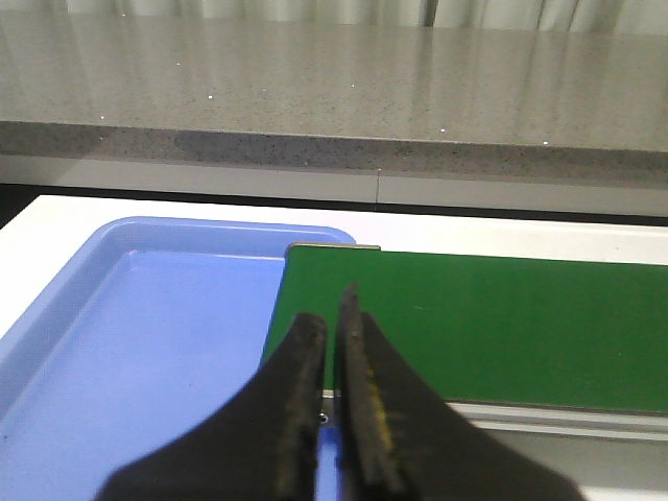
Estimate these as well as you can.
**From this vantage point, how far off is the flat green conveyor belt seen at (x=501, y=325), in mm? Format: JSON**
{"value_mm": 357}

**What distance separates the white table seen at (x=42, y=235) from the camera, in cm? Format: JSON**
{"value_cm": 56.6}

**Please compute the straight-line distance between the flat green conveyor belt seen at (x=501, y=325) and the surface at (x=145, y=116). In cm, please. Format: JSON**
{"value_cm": 47.2}

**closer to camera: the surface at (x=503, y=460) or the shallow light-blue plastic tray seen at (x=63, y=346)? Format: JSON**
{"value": "surface at (x=503, y=460)"}

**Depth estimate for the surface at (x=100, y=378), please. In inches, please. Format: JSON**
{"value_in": 15.5}

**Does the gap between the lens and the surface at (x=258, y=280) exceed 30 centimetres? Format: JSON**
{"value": true}

